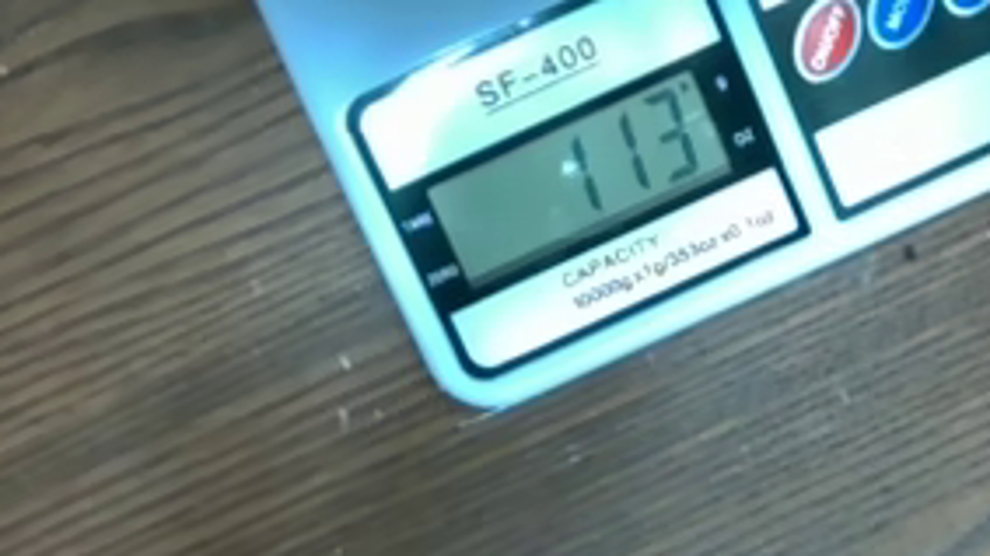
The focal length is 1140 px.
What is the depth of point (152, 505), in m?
0.226
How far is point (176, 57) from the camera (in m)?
0.221
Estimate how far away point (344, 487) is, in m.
0.226
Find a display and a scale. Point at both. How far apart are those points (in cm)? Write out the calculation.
Display: at (582, 176), depth ≈ 20.6 cm
Scale: at (666, 68), depth ≈ 20.3 cm
Offset in the image plane ≈ 2.4 cm
Depth offset = 20.6 - 20.3 = 0.3 cm
Total distance = √(offset in the image plane² + depth offset²) = √(2.4² + 0.3²) = 2.4 cm
